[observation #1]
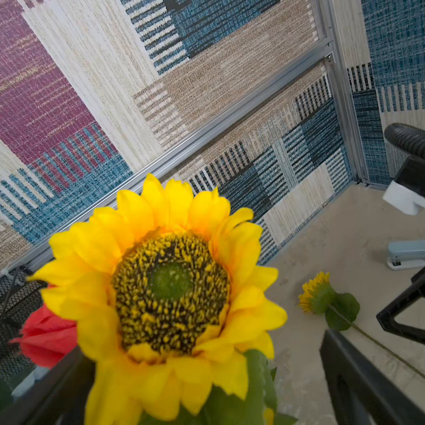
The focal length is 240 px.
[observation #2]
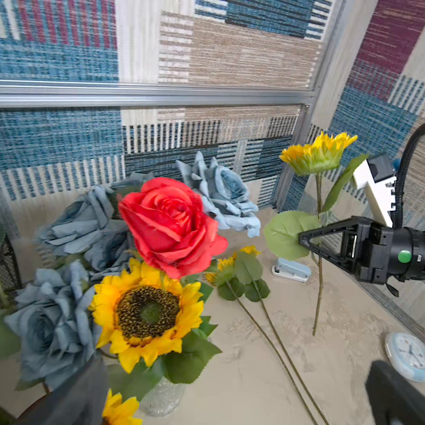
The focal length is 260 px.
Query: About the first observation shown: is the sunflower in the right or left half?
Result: Right
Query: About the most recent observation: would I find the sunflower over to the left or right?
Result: Left
